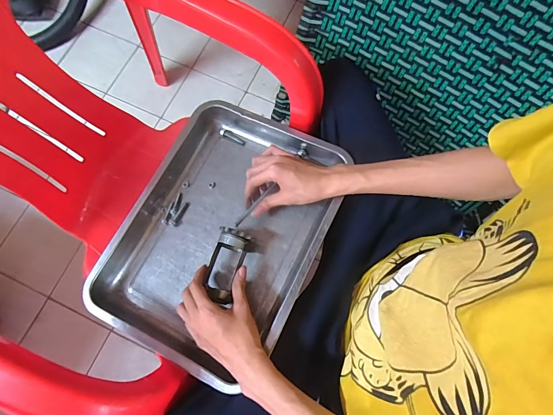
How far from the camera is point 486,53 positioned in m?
0.622

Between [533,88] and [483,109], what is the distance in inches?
3.40

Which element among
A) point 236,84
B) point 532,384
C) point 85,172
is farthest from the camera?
point 236,84

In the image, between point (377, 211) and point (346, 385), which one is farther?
point (377, 211)

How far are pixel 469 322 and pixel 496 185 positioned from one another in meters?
0.238

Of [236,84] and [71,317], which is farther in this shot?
[236,84]

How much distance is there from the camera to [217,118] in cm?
59.5

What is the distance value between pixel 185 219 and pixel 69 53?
966mm

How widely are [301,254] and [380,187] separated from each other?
158 millimetres

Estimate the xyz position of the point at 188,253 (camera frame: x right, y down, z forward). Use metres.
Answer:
(-0.144, 0.075, 0.543)

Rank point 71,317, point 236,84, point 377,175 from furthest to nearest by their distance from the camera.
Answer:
point 236,84 → point 71,317 → point 377,175

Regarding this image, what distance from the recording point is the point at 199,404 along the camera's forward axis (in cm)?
43.9

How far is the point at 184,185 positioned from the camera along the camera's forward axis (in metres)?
0.576

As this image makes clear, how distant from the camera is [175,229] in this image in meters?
0.555

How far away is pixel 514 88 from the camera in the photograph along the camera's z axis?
640 mm

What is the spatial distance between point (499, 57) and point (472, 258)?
19.82 inches

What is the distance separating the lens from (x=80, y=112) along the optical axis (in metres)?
0.509

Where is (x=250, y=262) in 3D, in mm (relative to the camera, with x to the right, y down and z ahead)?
(-42, 89, 536)

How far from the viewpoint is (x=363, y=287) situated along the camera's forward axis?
1.737 ft

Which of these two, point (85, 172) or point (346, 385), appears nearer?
point (346, 385)

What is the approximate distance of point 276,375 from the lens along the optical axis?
40.2 centimetres

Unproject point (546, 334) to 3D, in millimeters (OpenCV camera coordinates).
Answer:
(155, 73, 190)

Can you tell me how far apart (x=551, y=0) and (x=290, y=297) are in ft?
2.071
